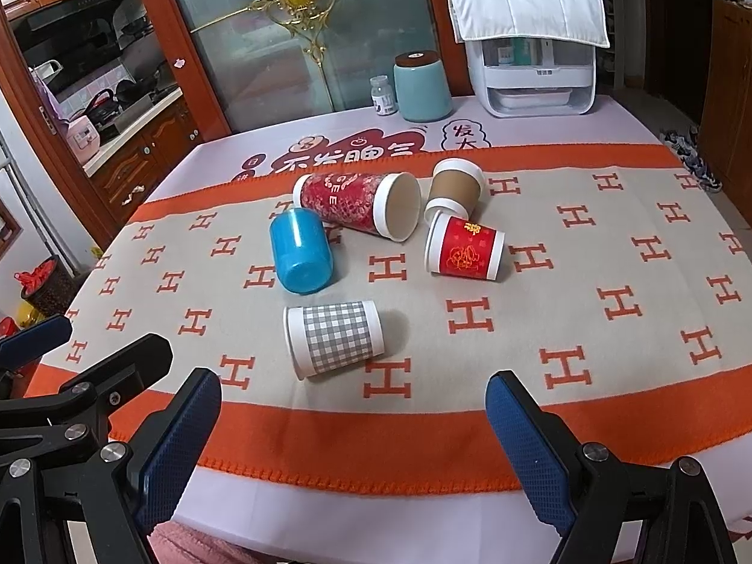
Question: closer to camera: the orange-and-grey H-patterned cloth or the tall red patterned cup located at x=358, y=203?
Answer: The orange-and-grey H-patterned cloth

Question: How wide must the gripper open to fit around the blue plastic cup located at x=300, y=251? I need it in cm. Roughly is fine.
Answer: About 7 centimeters

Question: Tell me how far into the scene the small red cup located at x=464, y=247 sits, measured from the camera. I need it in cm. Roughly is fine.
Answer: About 37 centimeters

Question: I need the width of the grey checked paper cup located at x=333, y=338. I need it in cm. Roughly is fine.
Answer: About 6 centimeters

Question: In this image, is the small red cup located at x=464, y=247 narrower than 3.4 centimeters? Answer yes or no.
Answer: No

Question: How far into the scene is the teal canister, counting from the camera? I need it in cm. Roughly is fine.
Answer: About 66 centimeters

